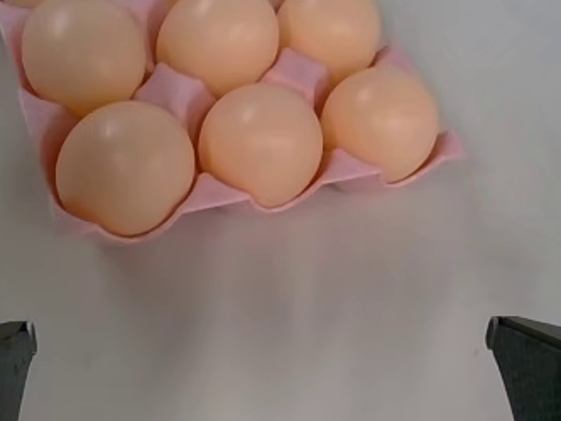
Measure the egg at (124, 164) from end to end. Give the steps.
Real size: about 3.6 cm
Endpoints: (68, 137), (185, 195)
Size in pixels = sqrt((185 - 68)^2 + (195 - 137)^2) = 131 px
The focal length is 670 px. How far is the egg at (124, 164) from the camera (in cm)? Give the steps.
Distance from the camera = focal length * real size / size in pixels = 670 * 3.6 / 131 = 18.4 cm
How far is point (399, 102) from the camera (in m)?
0.206
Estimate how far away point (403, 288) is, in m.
0.214
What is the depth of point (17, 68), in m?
0.209
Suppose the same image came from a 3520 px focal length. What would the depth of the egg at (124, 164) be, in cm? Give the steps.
Distance from the camera = focal length * real size / size in pixels = 3520 * 3.6 / 131 = 96.7 cm
